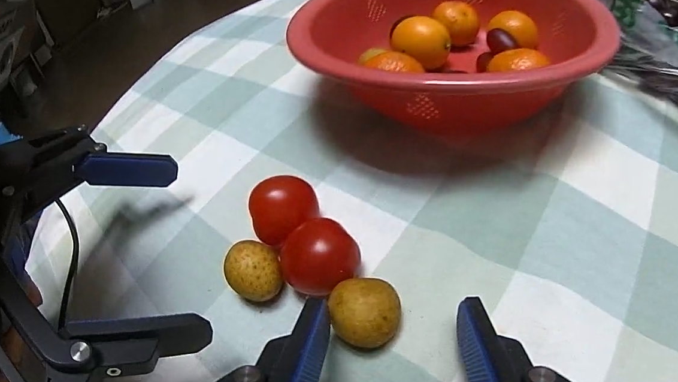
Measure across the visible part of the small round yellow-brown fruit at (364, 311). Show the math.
Actual size ~ 2.7 cm
Edges: (364, 277), (364, 351)
Apparent size = 351 - 277 = 74 px
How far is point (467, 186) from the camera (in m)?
0.173
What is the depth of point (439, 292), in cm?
14.4
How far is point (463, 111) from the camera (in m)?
0.164
